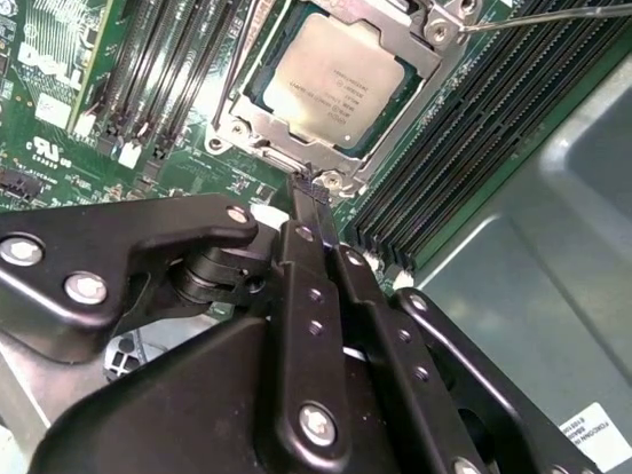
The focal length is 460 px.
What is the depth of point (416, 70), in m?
0.169
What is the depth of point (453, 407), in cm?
8.3
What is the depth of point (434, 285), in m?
0.217
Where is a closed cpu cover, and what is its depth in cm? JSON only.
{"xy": [249, 113], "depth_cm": 18.0}
